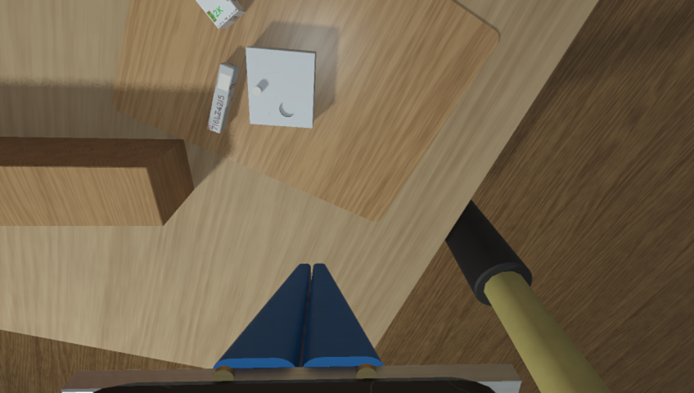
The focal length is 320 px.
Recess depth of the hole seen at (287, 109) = 4 mm
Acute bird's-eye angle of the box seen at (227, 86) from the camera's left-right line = 68 degrees
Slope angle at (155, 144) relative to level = 90 degrees
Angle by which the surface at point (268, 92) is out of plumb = 90 degrees
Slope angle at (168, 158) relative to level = 90 degrees
